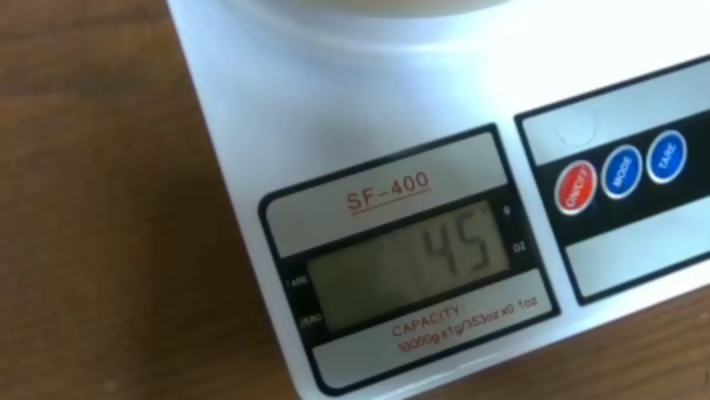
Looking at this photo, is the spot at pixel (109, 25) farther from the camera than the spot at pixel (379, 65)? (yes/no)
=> Yes
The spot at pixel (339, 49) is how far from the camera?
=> Approx. 177 mm
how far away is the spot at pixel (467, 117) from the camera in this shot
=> Approx. 175 mm
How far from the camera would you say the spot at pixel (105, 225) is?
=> Approx. 194 mm
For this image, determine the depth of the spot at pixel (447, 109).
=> Approx. 175 mm
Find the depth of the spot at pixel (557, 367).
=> Approx. 179 mm
